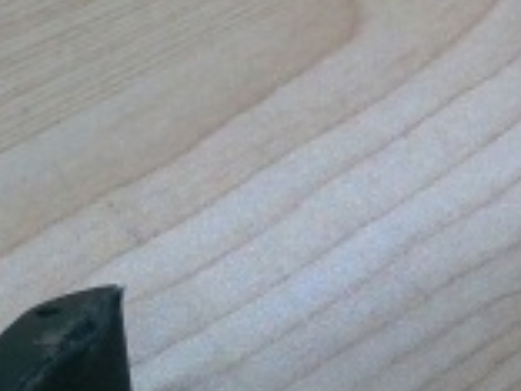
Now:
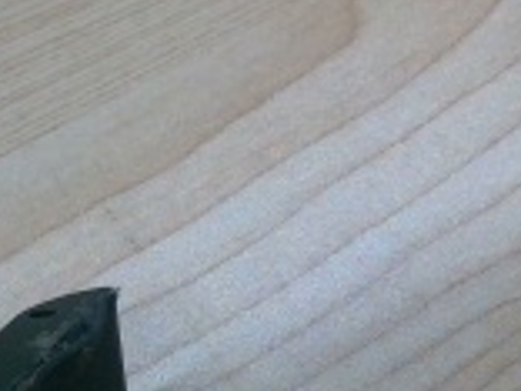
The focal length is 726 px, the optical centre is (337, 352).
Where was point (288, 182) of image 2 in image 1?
[290, 175]
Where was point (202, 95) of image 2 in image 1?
[204, 89]
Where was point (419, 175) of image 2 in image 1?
[419, 169]
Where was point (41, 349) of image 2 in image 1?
[48, 346]
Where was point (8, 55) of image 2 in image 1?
[11, 49]
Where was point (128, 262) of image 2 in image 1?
[130, 254]
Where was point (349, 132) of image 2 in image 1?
[350, 126]
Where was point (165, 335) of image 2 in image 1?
[167, 326]
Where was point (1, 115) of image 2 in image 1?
[5, 109]
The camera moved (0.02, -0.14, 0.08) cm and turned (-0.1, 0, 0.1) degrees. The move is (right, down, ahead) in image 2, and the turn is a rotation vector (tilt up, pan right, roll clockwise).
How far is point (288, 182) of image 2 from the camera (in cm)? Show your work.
Match in image 1: (290, 175)
Lens distortion: small
With the camera's turn undone = (290, 175) rotated by (0.1, 0, -0.1) degrees = (290, 174)
Shift in y = 174 - 182 = -8 px, too small to triangulate
Depth ≈ 12.0 cm
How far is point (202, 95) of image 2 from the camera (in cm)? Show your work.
Match in image 1: (204, 89)
Lens distortion: small
With the camera's turn undone = (204, 89) rotated by (0.1, 0, -0.1) degrees = (203, 88)
Shift in y = 88 - 95 = -7 px, too small to triangulate
Depth ≈ 12.8 cm
